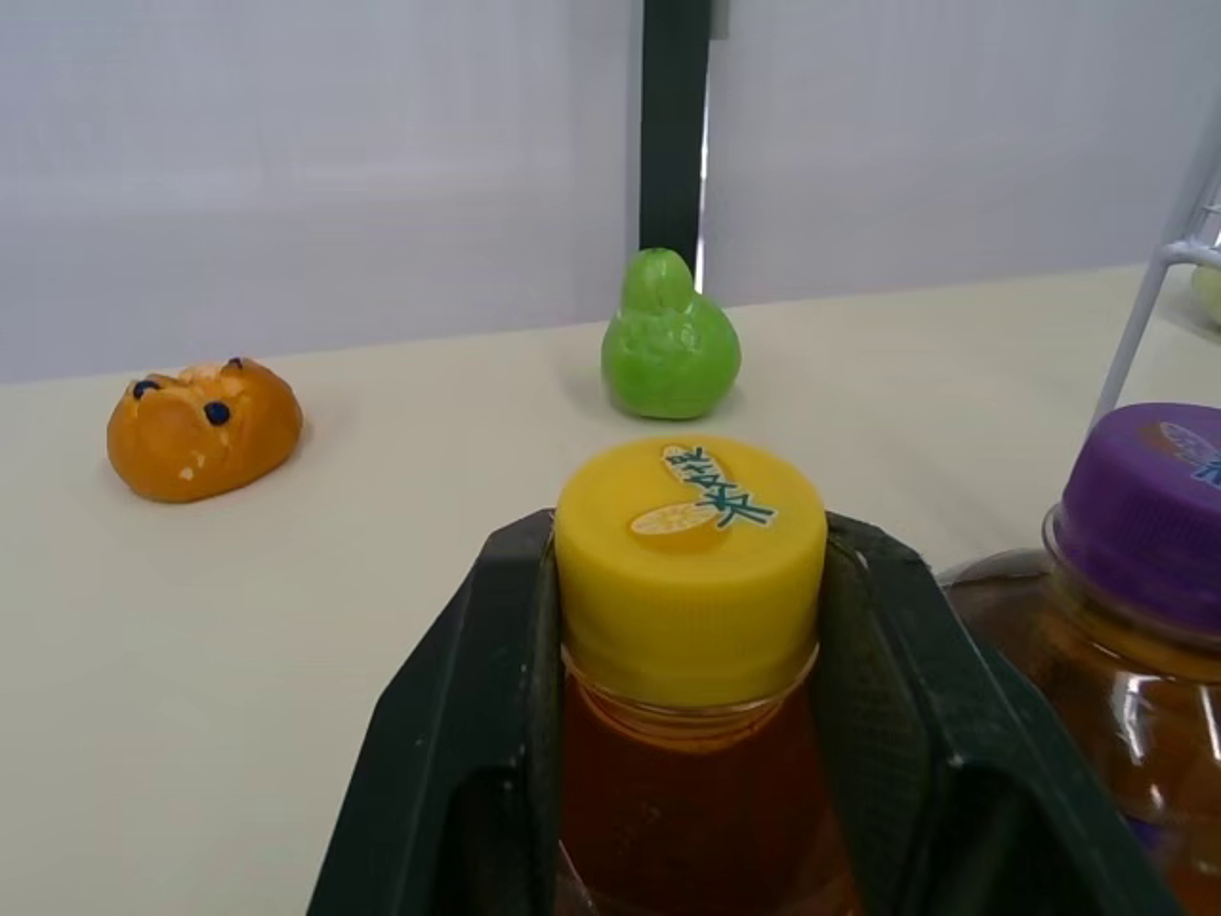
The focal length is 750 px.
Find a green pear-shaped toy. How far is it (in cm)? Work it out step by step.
Pixel: (668, 338)
Edge pixels: (649, 418), (694, 287)
Size in the image = sqrt((694 - 649)^2 + (418 - 287)^2) = 139 px
Actual size: about 7.3 cm
Depth = focal length * actual size / size in the image = 750 * 7.3 / 139 = 39.4 cm
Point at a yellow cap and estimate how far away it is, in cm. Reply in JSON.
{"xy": [691, 558], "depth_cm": 7.7}
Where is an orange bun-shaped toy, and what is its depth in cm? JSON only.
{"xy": [205, 426], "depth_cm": 33.2}
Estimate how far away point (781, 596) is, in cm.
7.6
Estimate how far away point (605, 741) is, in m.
0.09
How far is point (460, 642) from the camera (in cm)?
6.8
